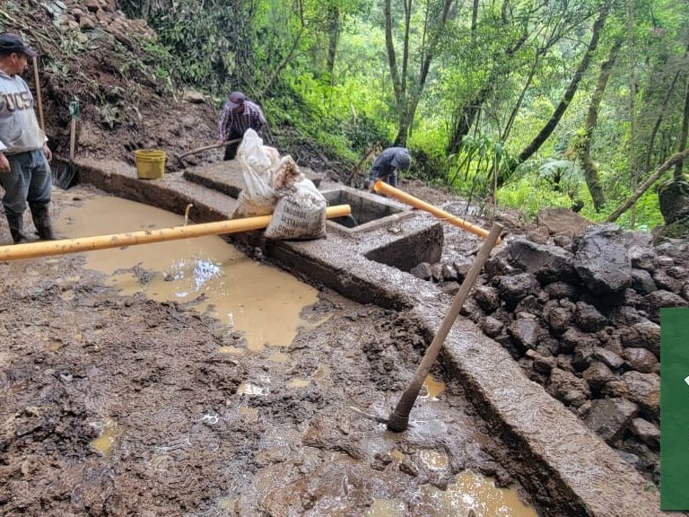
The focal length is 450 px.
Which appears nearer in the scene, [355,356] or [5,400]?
[5,400]

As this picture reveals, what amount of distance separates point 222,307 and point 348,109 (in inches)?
396

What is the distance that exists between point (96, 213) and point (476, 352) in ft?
14.7

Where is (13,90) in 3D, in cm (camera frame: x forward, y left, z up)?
(322, 258, 131)

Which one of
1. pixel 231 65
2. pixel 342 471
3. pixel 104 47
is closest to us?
pixel 342 471

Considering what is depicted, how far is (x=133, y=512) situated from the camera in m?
1.67

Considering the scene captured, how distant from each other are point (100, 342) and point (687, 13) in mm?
10138

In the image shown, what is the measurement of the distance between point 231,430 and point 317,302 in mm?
1464

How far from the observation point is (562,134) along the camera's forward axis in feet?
40.2

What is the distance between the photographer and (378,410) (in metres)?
2.39

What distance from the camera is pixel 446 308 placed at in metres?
3.06

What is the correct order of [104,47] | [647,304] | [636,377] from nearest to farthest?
[636,377], [647,304], [104,47]

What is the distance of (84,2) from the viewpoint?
734cm

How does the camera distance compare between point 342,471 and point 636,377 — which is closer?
point 342,471

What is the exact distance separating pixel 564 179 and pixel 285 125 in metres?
6.37

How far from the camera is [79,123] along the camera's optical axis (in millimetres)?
6230

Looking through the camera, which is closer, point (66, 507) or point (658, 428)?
point (66, 507)

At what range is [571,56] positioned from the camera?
1103cm

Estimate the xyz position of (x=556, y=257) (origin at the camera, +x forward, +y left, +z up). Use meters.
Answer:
(3.19, -1.40, 0.01)

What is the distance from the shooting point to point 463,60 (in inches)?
381

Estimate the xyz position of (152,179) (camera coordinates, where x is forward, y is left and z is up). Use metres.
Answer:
(5.36, 2.40, 0.99)

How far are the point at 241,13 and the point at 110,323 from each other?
9354 millimetres

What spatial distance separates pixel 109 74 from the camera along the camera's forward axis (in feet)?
22.7
